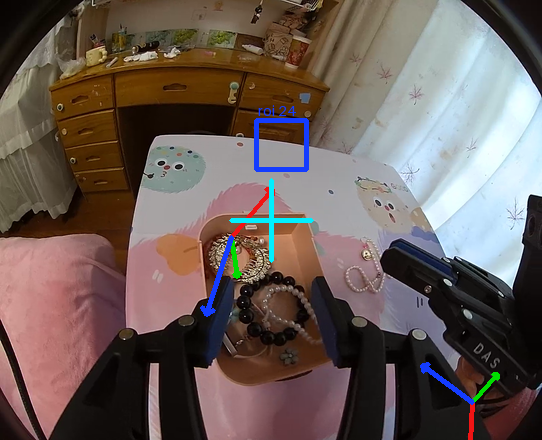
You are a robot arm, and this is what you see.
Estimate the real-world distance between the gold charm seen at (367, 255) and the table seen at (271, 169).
0.223 metres

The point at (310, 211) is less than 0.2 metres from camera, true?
nope

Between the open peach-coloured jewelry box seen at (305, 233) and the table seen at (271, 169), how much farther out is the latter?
0.109 metres

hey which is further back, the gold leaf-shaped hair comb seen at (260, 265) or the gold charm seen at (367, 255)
the gold charm

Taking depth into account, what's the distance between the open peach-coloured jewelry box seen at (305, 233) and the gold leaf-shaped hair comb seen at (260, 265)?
0.068 metres

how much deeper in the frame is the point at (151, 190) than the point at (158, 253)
0.044 metres

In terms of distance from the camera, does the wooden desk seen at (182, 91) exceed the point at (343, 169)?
yep

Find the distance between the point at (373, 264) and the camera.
0.311 metres

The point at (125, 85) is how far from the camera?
0.475 metres

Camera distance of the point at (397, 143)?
0.529 metres

